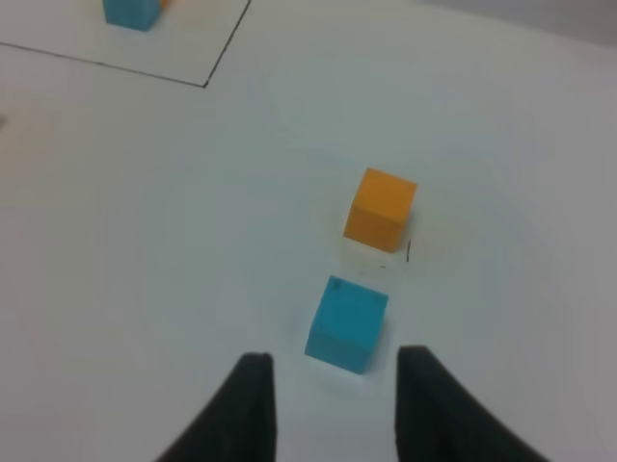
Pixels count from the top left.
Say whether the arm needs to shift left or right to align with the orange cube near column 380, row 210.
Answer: To grasp the orange cube near column 380, row 210, the jaws have to slide right.
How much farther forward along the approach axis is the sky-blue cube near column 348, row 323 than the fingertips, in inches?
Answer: The fingertips would draw even with the sky-blue cube near column 348, row 323 after a forward move of 8 inches.
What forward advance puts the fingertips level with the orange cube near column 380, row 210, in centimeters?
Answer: For the fingertips to be even with the orange cube near column 380, row 210, the arm must advance 29 centimeters.
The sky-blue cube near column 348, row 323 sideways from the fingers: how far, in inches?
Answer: Laterally, the sky-blue cube near column 348, row 323 lies away from the gripper tips by 1 inch to the right.
